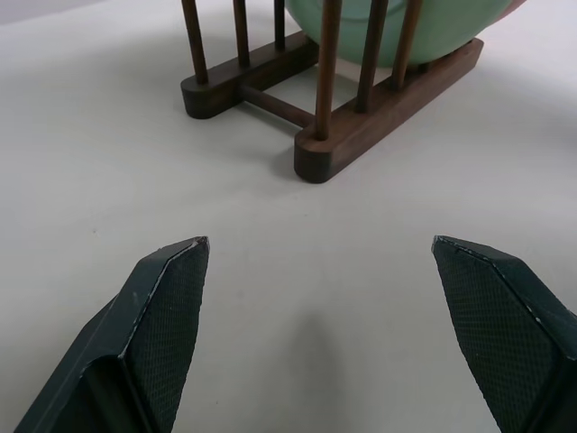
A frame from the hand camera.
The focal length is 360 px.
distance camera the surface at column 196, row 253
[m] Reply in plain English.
From the lens, the surface at column 196, row 253 is about 0.093 m away.

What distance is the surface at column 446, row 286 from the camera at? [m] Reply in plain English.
The distance between the lens and the surface at column 446, row 286 is 0.098 m.

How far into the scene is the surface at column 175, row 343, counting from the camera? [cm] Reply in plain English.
The distance between the lens and the surface at column 175, row 343 is 7.5 cm.

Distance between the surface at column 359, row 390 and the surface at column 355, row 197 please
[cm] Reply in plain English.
The 3D distance between the surface at column 359, row 390 and the surface at column 355, row 197 comes to 10.4 cm.

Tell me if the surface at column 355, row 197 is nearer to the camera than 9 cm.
nope

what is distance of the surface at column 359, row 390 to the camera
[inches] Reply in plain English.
The range from the camera to the surface at column 359, row 390 is 4.7 in.

